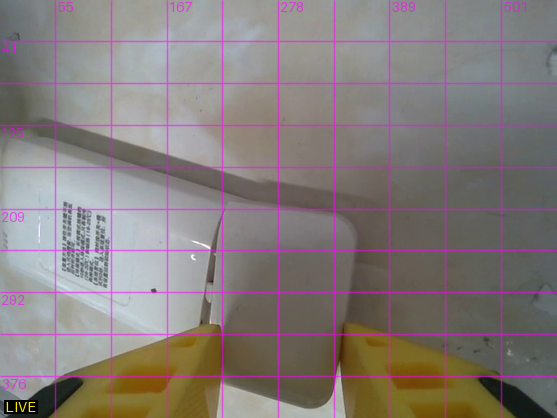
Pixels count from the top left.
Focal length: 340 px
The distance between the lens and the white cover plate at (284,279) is 89 mm.
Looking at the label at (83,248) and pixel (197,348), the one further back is the label at (83,248).
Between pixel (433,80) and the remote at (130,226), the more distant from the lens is the remote at (130,226).
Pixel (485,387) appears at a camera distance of 60 mm.
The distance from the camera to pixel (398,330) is 98 mm.
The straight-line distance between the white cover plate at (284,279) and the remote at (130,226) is 51 mm.
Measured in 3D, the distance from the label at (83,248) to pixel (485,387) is 117 mm.
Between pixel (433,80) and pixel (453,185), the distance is 27 mm.
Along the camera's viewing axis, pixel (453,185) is 86 mm out.
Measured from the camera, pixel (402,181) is 90 mm away.
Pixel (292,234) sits 89 mm from the camera.
